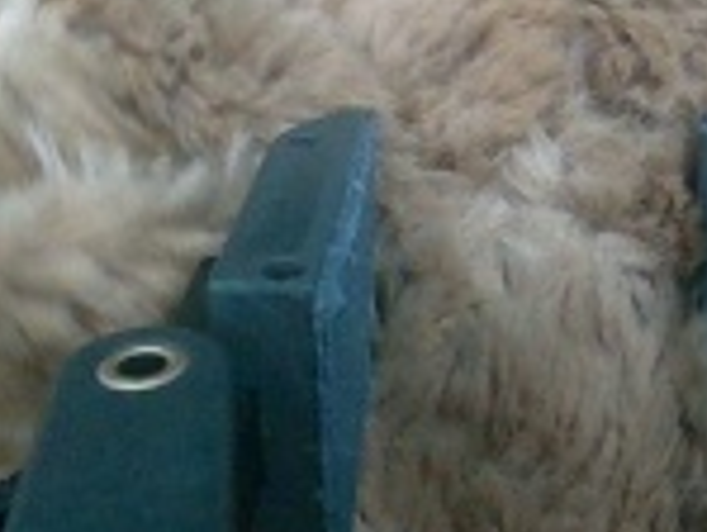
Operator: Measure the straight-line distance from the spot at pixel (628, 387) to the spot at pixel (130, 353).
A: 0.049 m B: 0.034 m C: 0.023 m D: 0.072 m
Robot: A
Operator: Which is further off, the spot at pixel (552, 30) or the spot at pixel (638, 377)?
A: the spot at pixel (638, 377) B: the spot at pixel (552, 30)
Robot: B
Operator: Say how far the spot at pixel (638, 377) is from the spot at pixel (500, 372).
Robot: 0.014 m
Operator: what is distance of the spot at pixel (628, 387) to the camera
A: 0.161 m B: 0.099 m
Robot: B
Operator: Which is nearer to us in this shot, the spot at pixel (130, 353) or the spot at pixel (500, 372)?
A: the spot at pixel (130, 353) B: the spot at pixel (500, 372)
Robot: A
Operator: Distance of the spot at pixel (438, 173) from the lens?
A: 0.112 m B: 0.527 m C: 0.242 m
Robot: A
